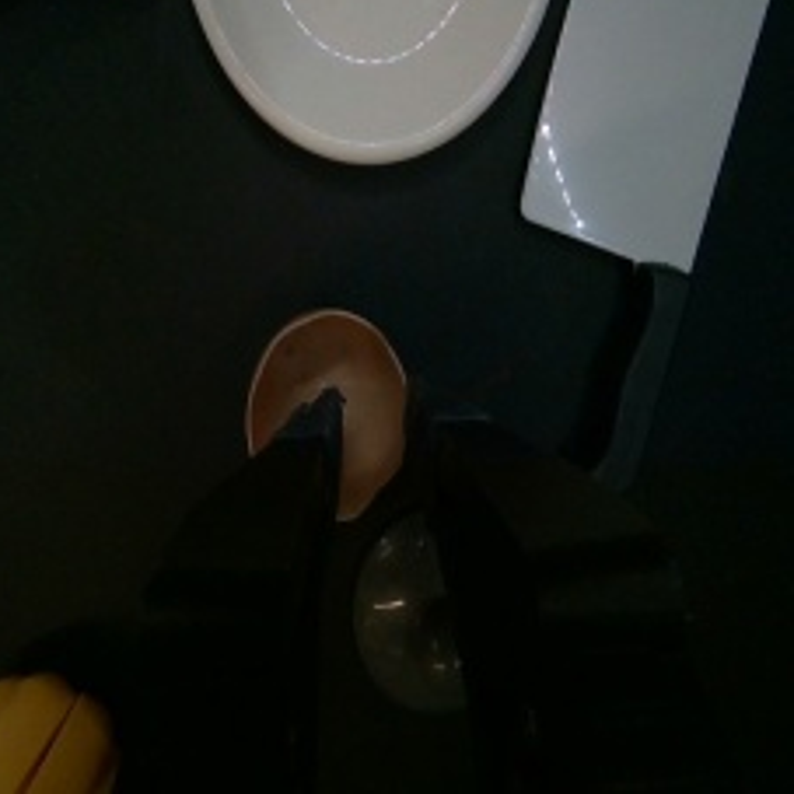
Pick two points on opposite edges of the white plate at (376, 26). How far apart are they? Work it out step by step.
True span: about 8.9 cm
Opposite edges: (208, 31), (533, 31)
Span in pixels = 533 - 208 = 325 px
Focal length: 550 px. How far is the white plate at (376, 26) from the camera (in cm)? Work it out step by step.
Depth = focal length * true span / span in pixels = 550 * 8.9 / 325 = 15.1 cm
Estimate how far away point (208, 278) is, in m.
0.17
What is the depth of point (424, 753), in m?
0.18
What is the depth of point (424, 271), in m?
0.17
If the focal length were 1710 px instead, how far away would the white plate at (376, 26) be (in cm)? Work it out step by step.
Depth = focal length * true span / span in pixels = 1710 * 8.9 / 325 = 46.8 cm
